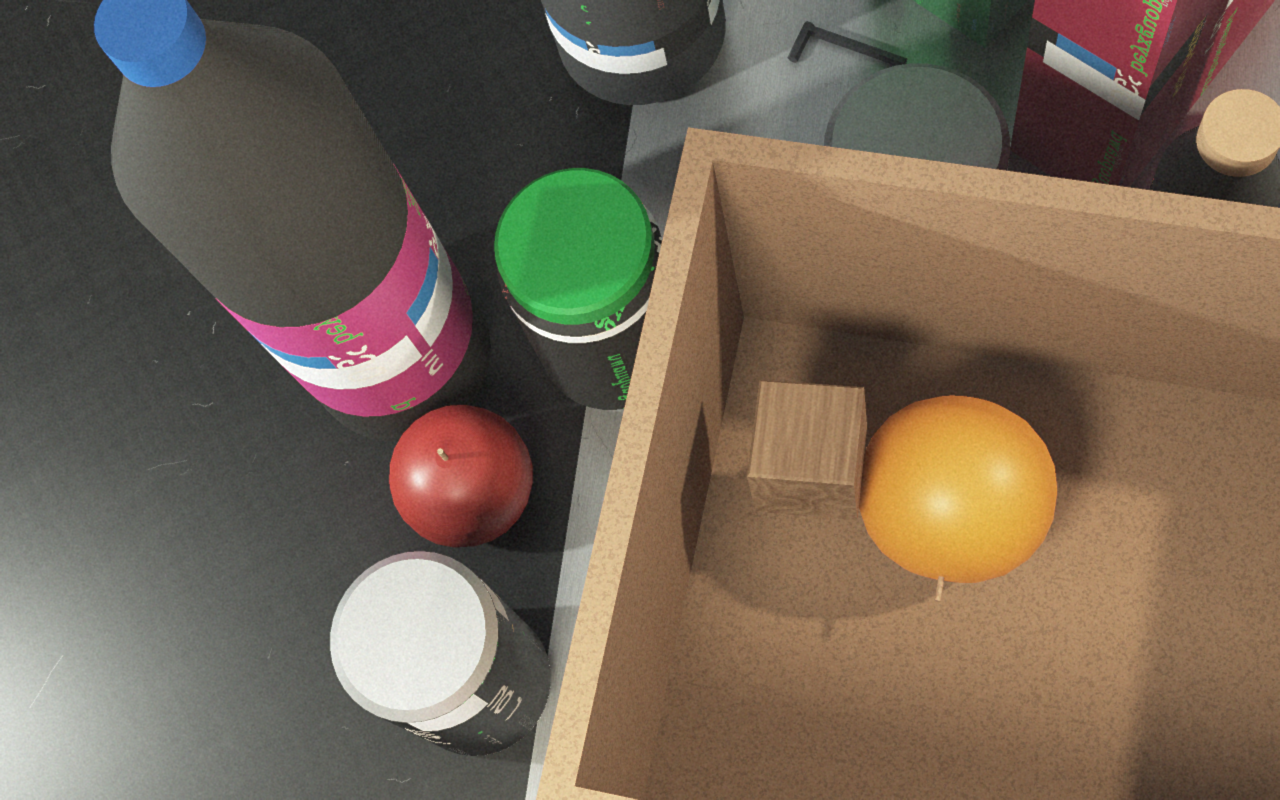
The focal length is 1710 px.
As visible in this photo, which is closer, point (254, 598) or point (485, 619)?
point (485, 619)

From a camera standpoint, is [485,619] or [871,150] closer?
[485,619]

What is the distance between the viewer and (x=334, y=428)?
0.815 meters

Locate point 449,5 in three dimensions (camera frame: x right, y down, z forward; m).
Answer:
(-0.098, -0.203, 0.880)

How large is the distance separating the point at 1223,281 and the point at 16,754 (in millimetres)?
566

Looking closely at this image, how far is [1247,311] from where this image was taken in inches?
26.43

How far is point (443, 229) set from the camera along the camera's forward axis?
33.08 inches

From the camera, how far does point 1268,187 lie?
66.1 cm

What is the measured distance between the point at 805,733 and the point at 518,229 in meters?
0.249

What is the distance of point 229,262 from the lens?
1.973ft

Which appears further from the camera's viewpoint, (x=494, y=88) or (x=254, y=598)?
(x=494, y=88)

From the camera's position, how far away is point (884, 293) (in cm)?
73.5

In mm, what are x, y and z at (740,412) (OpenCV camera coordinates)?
(46, 6, 787)

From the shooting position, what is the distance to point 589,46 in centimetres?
79.3

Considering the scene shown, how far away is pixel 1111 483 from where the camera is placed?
2.475 ft

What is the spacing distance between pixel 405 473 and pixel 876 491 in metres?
0.205

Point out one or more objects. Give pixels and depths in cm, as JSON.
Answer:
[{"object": "hex key", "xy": [841, 42], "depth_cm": 83.7}, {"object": "bottle", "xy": [290, 212], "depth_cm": 58.6}]

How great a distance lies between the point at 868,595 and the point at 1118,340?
15.4 centimetres
